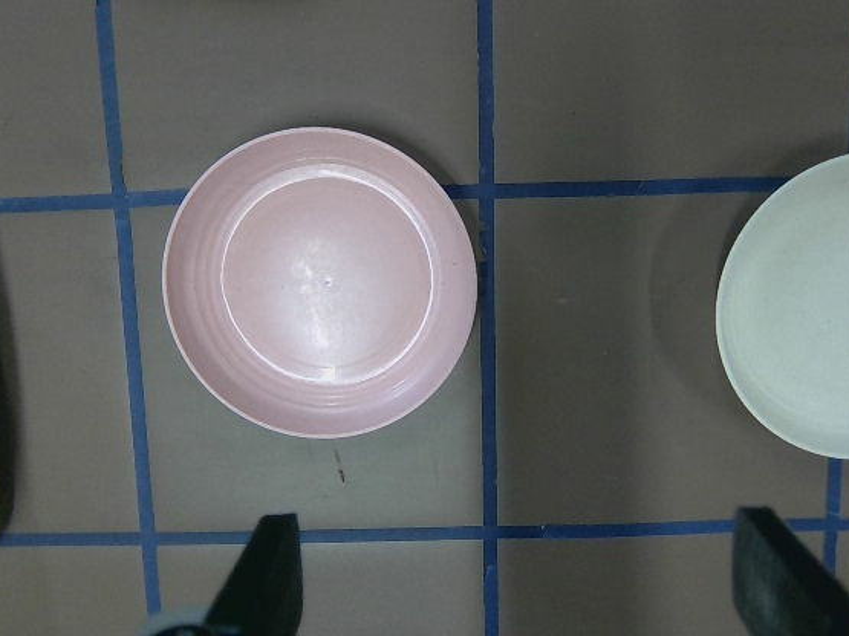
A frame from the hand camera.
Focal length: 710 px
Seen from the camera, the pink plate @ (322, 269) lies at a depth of 48 cm.
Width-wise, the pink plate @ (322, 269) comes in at 20 cm.
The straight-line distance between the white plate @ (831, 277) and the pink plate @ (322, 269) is 34 cm.
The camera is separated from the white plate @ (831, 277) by 47 cm.
